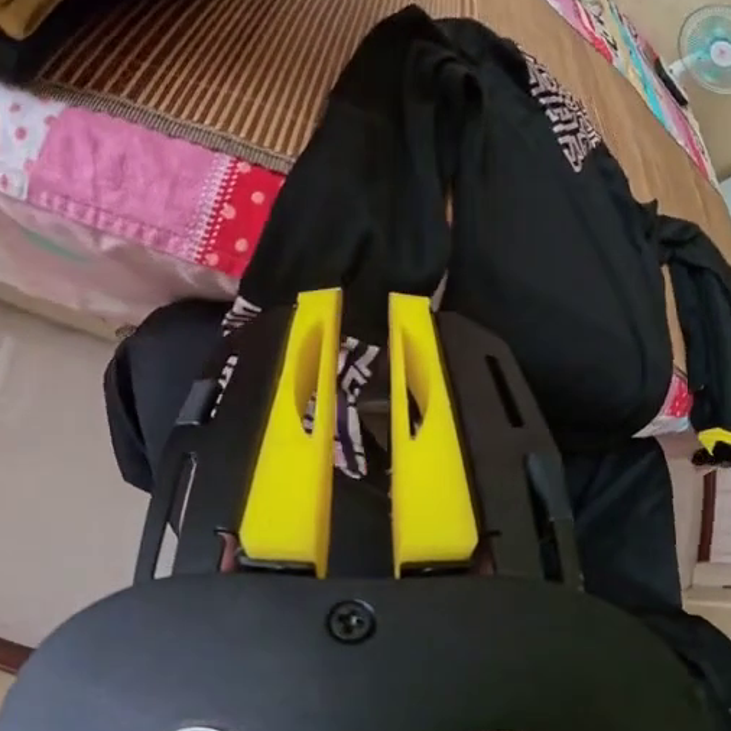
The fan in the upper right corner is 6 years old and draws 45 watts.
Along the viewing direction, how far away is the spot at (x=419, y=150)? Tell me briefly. That's 27.3 cm.
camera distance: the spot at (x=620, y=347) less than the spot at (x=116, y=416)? no
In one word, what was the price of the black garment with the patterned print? Unknown
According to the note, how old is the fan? 6 years old
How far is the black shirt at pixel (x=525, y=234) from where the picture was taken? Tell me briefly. That's 34.5 cm.
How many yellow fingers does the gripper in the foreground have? Two yellow fingers
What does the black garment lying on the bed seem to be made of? It seems to be made of soft fabric.
